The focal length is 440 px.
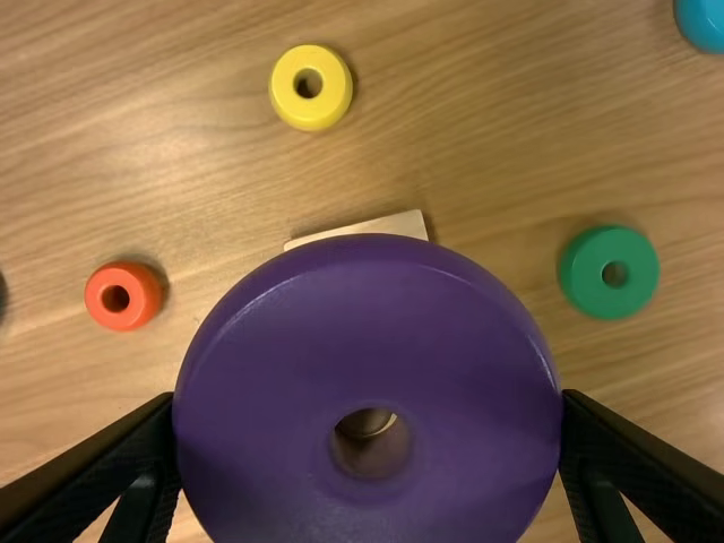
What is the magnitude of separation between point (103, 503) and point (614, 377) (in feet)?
0.997

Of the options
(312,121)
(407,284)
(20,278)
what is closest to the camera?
(407,284)

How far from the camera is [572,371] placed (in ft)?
0.943

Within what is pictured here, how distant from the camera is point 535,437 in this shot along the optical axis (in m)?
0.075

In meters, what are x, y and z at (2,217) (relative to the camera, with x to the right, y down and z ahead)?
(-0.230, -0.033, 0.277)

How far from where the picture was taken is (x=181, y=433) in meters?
0.078

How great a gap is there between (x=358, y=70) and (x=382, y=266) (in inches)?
9.04

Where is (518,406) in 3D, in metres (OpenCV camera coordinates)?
(0.028, 0.025, 0.080)

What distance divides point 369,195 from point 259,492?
215mm

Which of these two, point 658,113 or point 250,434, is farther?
point 658,113

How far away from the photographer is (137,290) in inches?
10.31

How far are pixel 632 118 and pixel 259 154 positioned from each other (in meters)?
0.233

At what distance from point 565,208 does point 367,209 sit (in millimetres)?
125

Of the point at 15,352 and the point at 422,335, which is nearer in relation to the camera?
the point at 422,335

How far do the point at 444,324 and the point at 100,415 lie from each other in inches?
11.77

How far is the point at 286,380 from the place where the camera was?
77mm

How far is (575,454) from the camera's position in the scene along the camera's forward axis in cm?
6.5

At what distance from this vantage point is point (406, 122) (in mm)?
272

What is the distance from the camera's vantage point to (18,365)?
0.287 m

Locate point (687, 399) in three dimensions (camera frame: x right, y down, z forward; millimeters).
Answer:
(213, 87, 290)

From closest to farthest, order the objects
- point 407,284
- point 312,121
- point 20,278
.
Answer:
1. point 407,284
2. point 312,121
3. point 20,278

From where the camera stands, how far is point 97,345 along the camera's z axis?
285 millimetres

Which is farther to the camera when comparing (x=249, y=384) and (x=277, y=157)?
(x=277, y=157)
